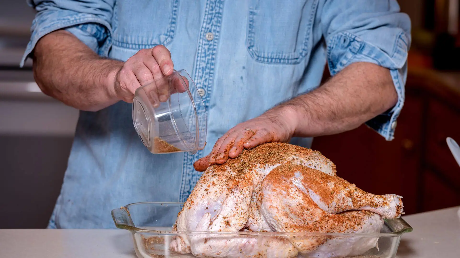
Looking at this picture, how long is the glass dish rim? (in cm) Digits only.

37.9

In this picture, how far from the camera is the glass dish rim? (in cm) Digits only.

83.4

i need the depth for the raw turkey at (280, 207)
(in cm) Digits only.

89.7

